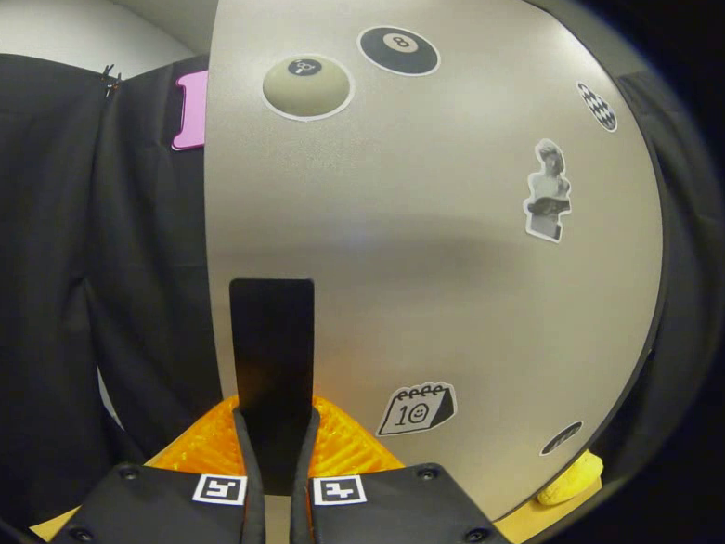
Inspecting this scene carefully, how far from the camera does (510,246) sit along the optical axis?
141 mm

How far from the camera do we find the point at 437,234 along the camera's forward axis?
13.6cm

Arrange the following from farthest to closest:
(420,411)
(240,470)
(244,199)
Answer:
(420,411)
(244,199)
(240,470)

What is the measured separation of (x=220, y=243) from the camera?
121 millimetres

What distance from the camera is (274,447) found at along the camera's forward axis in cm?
9.9

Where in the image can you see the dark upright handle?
[271, 357]

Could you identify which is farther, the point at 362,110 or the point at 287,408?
the point at 362,110

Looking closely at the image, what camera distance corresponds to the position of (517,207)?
0.454 feet

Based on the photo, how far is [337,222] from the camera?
127 mm

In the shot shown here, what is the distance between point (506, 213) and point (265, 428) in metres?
0.158

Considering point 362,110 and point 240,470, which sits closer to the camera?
point 240,470

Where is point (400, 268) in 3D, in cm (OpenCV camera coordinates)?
(1.8, -0.2, 13.5)

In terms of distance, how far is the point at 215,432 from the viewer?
8.5cm

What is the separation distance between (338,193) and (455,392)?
0.136 m

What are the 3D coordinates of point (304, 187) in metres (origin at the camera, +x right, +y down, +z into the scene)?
(-0.024, -0.042, 0.123)

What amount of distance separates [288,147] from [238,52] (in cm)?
7.8

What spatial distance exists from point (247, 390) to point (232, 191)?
3.84 inches

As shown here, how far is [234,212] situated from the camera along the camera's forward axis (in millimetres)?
120
